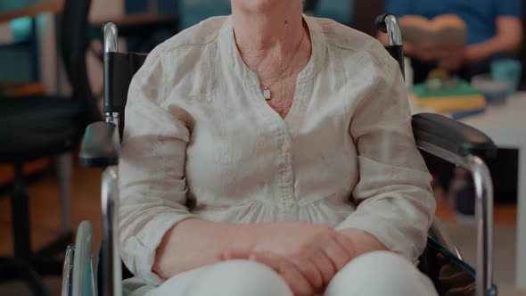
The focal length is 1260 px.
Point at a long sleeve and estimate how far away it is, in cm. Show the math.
Location: (151, 171)
Edge pixels: (147, 282), (154, 57)
Size in the image = sqrt((154 - 147)^2 + (282 - 57)^2) = 225 px
Actual size ≈ 37.1 cm
Distance = focal length * actual size / size in the image = 1260 * 37.1 / 225 = 207.8 cm
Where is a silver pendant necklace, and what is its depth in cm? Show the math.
Location: (267, 87)
Edge pixels: (265, 99), (304, 28)
Size in the image = sqrt((304 - 265)^2 + (99 - 28)^2) = 81 px
Actual size ≈ 13.7 cm
Distance = focal length * actual size / size in the image = 1260 * 13.7 / 81 = 213.1 cm
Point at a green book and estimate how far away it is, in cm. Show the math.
Location: (444, 91)
Edge pixels: (409, 91), (480, 91)
Size in the image = 480 - 409 = 71 px
Actual size ≈ 18.4 cm
Distance = focal length * actual size / size in the image = 1260 * 18.4 / 71 = 326.5 cm
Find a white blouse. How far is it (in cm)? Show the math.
Location: (267, 151)
Edge pixels: (122, 143), (414, 145)
Size in the image = sqrt((414 - 122)^2 + (145 - 143)^2) = 292 px
Actual size ≈ 49.0 cm
Distance = focal length * actual size / size in the image = 1260 * 49.0 / 292 = 211.4 cm
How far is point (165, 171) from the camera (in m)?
2.090
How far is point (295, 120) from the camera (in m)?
2.121
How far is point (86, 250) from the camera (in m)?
2.037
